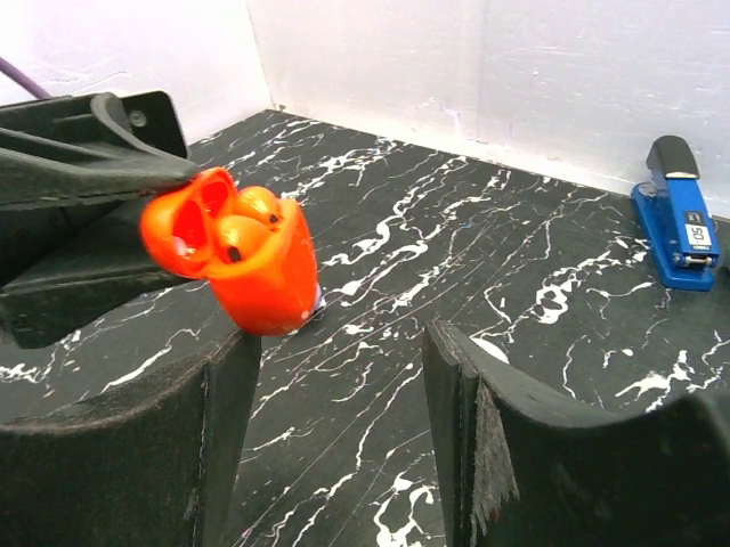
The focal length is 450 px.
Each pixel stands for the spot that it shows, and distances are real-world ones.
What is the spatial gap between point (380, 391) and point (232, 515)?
0.114m

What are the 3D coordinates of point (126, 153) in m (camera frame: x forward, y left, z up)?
(0.145, 0.078, 0.041)

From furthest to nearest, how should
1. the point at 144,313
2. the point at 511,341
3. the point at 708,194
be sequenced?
the point at 708,194 → the point at 144,313 → the point at 511,341

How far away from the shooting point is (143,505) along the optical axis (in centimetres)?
6.7

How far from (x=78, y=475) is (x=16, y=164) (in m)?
0.103

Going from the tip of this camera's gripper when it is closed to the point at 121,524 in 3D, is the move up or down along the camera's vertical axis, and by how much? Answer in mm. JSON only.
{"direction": "down", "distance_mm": 19}

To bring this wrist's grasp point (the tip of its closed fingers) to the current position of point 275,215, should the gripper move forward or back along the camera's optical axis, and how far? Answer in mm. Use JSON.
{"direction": "back", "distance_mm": 20}

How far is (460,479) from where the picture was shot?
10.0 cm

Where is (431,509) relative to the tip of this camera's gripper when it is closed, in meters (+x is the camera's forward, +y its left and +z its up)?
(0.089, -0.043, -0.108)

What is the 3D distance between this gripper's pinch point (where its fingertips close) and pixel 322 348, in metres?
0.190

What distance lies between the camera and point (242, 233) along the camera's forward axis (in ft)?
0.381

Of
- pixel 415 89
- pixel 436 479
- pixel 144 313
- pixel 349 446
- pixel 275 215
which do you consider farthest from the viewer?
pixel 415 89

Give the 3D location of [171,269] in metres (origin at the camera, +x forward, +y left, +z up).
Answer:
(0.116, 0.050, 0.002)

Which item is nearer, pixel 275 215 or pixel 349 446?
pixel 275 215

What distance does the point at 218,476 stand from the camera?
0.102 m

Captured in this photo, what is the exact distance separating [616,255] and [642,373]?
0.123 m

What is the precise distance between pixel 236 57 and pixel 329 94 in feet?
0.549

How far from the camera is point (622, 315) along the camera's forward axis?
12.81 inches

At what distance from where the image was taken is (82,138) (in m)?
0.170

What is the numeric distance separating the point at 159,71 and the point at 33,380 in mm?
470

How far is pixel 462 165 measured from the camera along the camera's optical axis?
1.714ft

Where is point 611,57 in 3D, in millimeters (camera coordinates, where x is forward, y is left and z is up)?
(414, -229, 205)

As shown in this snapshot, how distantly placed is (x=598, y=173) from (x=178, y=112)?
0.582 meters

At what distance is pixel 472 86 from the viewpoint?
1.715ft

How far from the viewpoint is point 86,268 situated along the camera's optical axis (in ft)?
0.461

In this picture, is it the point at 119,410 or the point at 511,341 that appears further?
the point at 511,341
